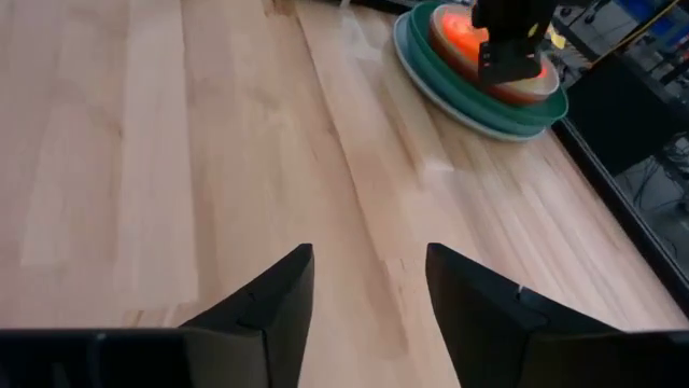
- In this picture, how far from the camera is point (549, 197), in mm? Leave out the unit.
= 427
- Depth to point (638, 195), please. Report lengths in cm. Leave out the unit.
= 228.1
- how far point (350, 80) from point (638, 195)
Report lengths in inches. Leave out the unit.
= 106.6
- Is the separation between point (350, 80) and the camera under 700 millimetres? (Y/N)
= Y
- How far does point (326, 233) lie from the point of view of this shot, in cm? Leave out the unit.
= 27.7
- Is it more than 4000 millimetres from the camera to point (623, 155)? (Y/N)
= N
